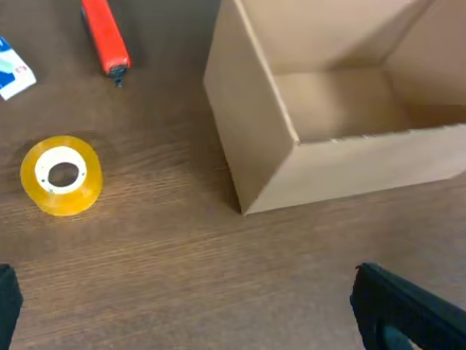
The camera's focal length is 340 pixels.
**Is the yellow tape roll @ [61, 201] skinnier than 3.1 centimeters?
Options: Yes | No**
No

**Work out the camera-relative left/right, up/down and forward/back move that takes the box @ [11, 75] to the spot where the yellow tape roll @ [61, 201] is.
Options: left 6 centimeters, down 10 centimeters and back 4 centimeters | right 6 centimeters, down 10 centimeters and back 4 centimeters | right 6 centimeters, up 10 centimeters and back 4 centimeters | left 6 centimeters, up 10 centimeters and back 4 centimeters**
right 6 centimeters, down 10 centimeters and back 4 centimeters

